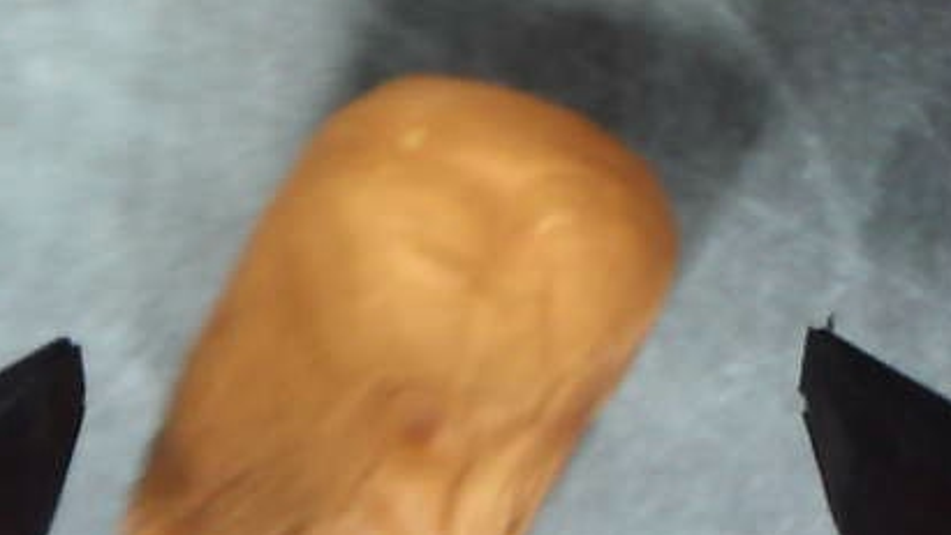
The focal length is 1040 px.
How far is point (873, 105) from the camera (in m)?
0.141
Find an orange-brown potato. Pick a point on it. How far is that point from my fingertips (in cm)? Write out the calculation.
Where the fingertips would meet: at (450, 370), depth ≈ 12.3 cm
Orange-brown potato: at (447, 286), depth ≈ 10.8 cm
Ahead = object depth − fingertip depth = 10.8 − 12.3 = -1.5 cm
Right of the fingertips ≈ 0.0 cm
Down from the fingertips ≈ -1.2 cm
Total distance = √(ahead² + right² + down²) = √((-1.5)² + 0.0² + (-1.2)²) = 1.9 cm
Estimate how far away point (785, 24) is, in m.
0.141
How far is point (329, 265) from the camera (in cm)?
11.2
